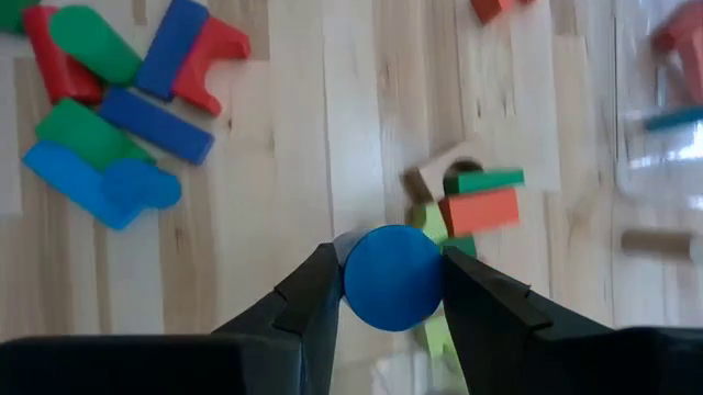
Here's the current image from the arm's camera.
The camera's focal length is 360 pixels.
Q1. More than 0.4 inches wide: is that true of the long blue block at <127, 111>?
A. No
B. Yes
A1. B

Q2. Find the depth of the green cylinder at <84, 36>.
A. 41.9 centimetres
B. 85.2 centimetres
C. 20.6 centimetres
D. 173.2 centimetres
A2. C

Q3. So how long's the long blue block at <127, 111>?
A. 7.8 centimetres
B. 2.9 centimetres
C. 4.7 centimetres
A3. A

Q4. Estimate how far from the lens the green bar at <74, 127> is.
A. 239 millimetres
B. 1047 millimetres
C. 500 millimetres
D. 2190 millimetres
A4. A

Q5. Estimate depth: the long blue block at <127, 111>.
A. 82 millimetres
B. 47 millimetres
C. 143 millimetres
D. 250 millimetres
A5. D

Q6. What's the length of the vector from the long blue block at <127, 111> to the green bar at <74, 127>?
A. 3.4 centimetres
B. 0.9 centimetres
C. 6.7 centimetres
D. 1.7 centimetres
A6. A

